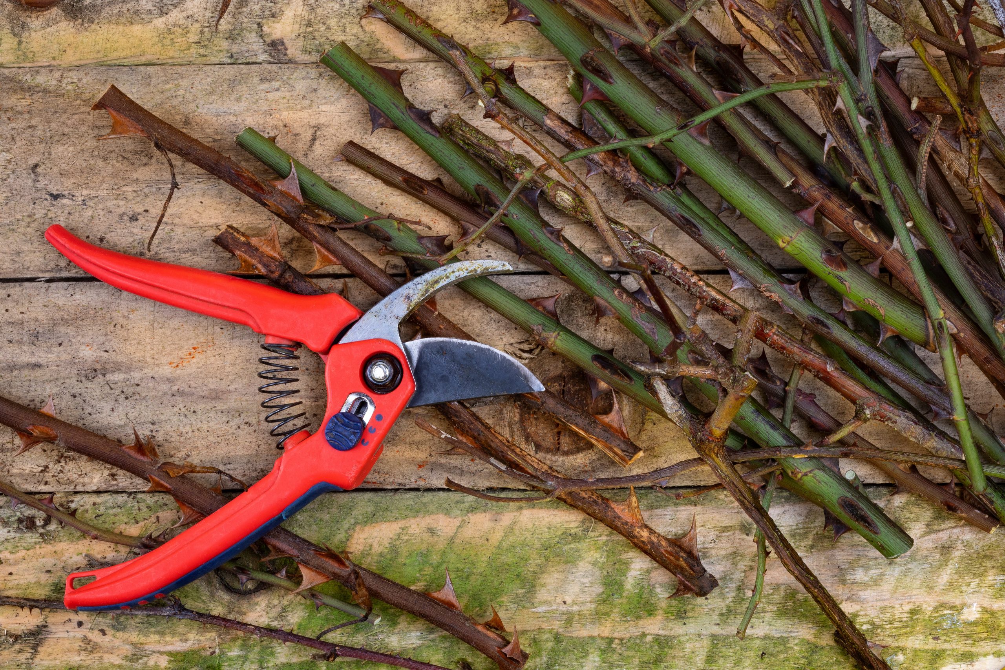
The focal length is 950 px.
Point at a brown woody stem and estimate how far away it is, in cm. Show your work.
Location: (574, 499)
Edges: (228, 242), (711, 588)
Apparent size = √((711 - 228)² + (588 - 242)²) = 594 px
Actual size ≈ 23.0 cm
Distance from the camera = focal length · actual size / apparent size = 950 · 23.0 / 594 = 36.8 cm
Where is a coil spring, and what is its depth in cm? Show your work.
Location: (280, 394)
Edges: (277, 345), (282, 448)
Apparent size = √((282 - 277)² + (448 - 345)²) = 103 px
Actual size ≈ 3.9 cm
Distance from the camera = focal length · actual size / apparent size = 950 · 3.9 / 103 = 36.0 cm
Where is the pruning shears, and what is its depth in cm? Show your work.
Location: (347, 410)
Edges: (65, 595), (508, 265)
Apparent size = √((508 - 65)² + (595 - 265)²) = 552 px
Actual size ≈ 19.7 cm
Distance from the camera = focal length · actual size / apparent size = 950 · 19.7 / 552 = 33.9 cm
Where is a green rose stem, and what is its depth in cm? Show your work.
Location: (751, 420)
Edges: (238, 139), (907, 535)
Apparent size = √((907 - 238)² + (535 - 139)²) = 777 px
Actual size ≈ 29.3 cm
Distance from the camera = focal length · actual size / apparent size = 950 · 29.3 / 777 = 35.8 cm
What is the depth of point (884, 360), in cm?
35.8
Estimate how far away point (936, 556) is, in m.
0.39
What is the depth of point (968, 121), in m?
0.35
